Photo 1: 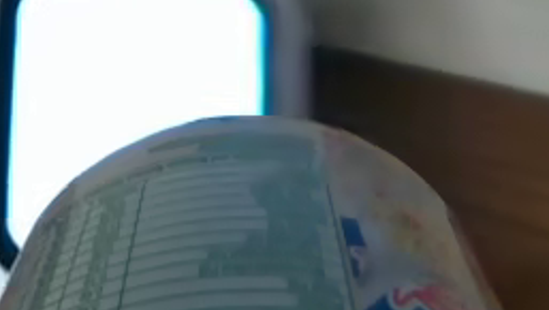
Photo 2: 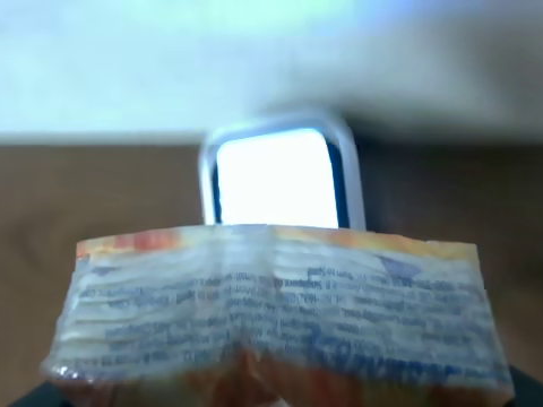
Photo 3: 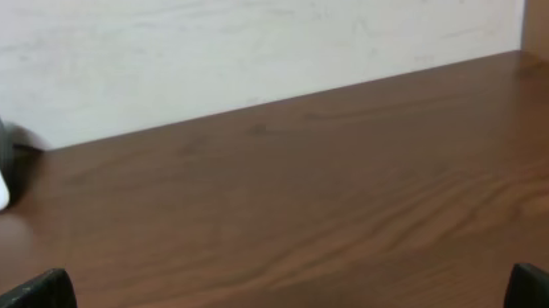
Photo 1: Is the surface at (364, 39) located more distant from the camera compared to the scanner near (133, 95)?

Yes.

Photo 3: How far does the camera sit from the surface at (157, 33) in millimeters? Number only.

547

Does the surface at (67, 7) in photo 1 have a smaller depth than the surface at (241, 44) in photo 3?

Yes.

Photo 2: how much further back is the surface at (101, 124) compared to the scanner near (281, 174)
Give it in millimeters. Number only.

132

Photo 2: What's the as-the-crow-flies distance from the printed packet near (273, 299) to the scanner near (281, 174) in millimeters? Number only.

132

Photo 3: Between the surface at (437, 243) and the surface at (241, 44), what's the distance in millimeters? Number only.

367

